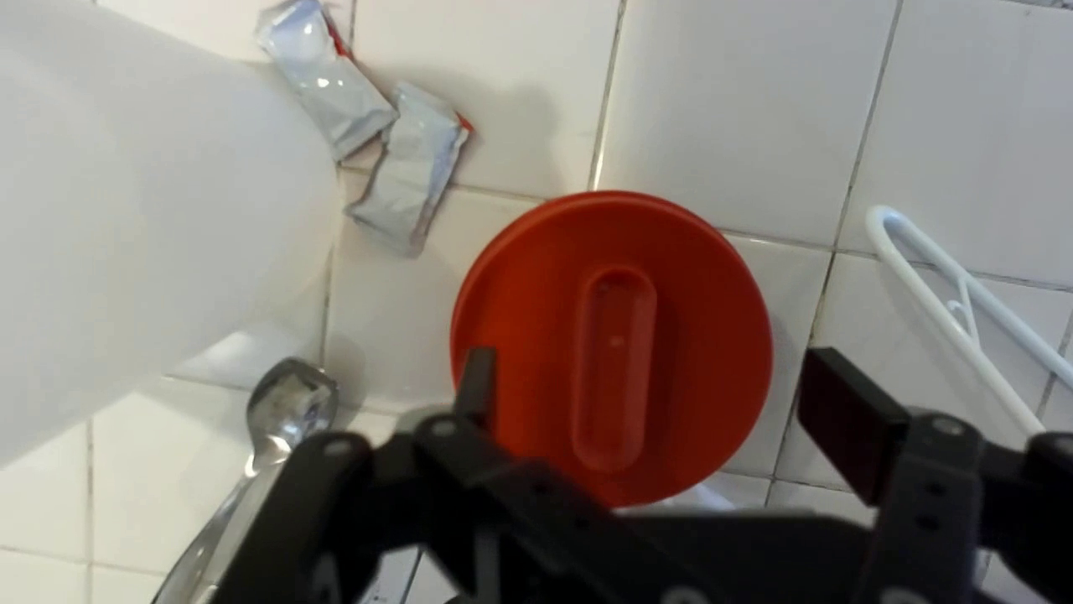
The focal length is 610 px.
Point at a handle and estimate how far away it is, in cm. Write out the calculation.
Pixel: (616, 313)
Endpoints: (602, 471), (621, 266)
Apparent size = sqrt((621 - 602)**2 + (471 - 266)**2) = 206 px
Real size ~ 7.3 cm
Distance from the camera = focal length * real size / apparent size = 610 * 7.3 / 206 = 21.6 cm
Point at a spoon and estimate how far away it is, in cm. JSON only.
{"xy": [292, 405], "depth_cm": 27.2}
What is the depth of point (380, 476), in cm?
11.0
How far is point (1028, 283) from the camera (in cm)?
27.1
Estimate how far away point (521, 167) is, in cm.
27.0
